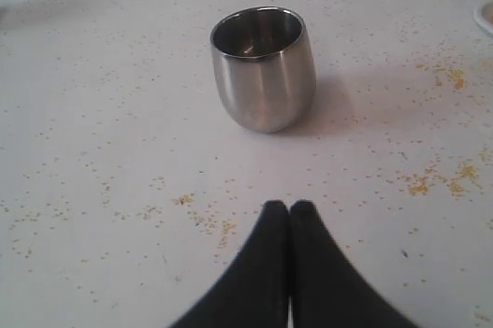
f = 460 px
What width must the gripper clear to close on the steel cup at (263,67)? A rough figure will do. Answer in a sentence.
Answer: The span of the steel cup at (263,67) from edge to edge is 7 cm.
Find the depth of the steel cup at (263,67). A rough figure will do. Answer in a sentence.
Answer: From the viewpoint of this photo, the steel cup at (263,67) is 30 cm away.
